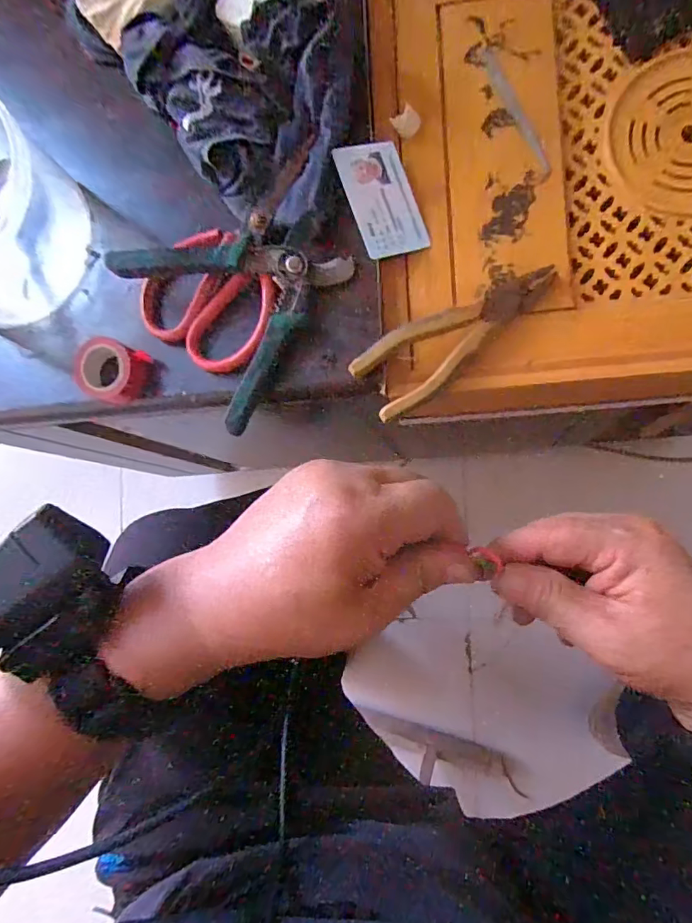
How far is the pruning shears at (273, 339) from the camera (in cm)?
35.4
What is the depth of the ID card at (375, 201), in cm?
37.0
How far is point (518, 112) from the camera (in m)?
0.375
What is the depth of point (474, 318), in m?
0.349
